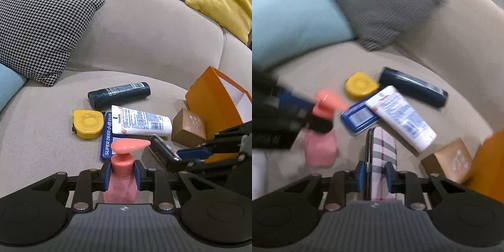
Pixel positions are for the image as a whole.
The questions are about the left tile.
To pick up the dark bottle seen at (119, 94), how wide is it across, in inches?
1.4 in.
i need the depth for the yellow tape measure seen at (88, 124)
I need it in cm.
22.2 cm.
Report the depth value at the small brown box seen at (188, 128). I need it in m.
0.239 m.
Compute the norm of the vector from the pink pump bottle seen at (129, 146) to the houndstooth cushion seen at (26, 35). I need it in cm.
29.8 cm.
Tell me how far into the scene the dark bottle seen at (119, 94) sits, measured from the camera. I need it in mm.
263 mm.
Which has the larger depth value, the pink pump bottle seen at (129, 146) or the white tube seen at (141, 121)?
The white tube.
